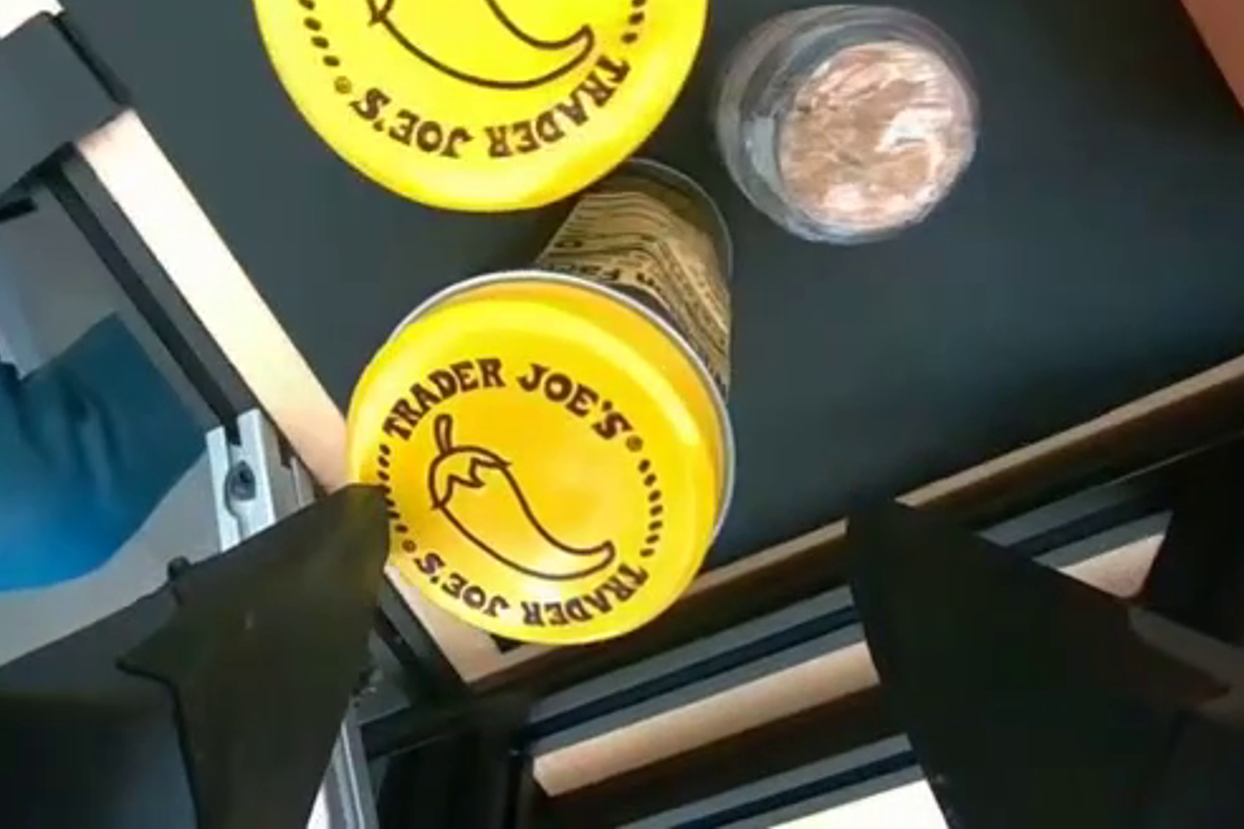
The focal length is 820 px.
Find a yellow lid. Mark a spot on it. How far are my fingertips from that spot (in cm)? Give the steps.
Where the fingertips would meet: pixel (623, 517), depth ≈ 10.9 cm
Yellow lid: pixel (481, 41), depth ≈ 9.0 cm
Forward = object depth − fingertip depth = 9.0 − 10.9 = -1.9 cm
Right of the fingertips ≈ -1.7 cm
Down from the fingertips ≈ -5.6 cm
Distance = √(forward² + right² + down²) = √((-1.9)² + (-1.7)² + (-5.6)²) = 6.2 cm
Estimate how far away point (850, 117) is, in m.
0.133
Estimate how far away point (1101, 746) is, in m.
0.064
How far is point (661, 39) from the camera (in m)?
0.090
